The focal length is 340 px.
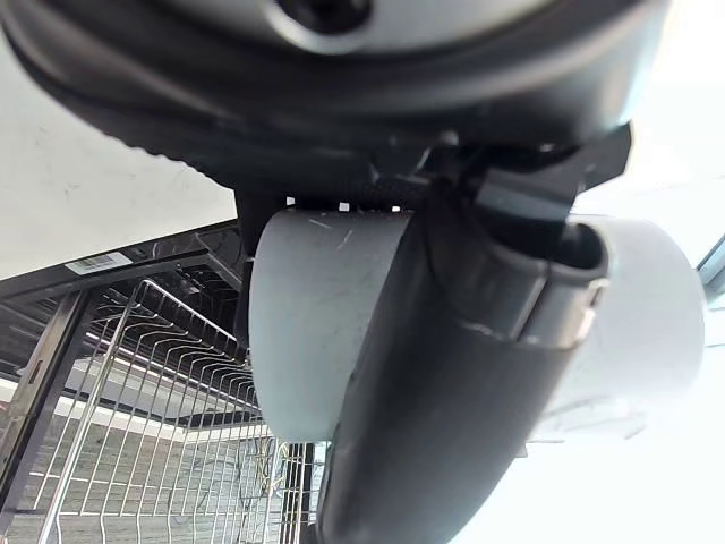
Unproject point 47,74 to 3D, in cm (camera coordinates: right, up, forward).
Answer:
(-4.4, 2.8, 4.4)

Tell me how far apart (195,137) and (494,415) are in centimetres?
6.6

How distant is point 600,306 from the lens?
0.290 feet

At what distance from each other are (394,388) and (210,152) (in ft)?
0.165

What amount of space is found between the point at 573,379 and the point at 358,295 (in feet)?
0.194

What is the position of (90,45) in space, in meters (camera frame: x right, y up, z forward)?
(-0.035, 0.029, 0.041)

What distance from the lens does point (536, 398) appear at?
6.0 cm

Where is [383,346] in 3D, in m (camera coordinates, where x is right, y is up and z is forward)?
(0.001, -0.011, 0.064)

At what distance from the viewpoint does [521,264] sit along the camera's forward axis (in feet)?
0.159

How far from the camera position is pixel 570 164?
0.053m

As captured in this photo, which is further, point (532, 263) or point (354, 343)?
point (354, 343)

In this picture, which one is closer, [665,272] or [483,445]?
[483,445]

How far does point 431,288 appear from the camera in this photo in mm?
55

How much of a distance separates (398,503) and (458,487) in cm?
1.3

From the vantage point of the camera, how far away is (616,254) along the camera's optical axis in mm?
92

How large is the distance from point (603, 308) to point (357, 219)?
0.069m

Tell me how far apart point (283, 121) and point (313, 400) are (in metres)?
0.064

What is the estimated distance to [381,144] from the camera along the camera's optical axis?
0.168 feet

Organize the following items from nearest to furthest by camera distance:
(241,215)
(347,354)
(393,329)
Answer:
(393,329) → (347,354) → (241,215)

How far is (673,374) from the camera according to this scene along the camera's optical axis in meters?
0.083

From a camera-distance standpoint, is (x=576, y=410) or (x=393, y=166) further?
(x=576, y=410)

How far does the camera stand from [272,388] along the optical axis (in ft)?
0.282

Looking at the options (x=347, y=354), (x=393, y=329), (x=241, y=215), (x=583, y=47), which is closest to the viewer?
(x=583, y=47)
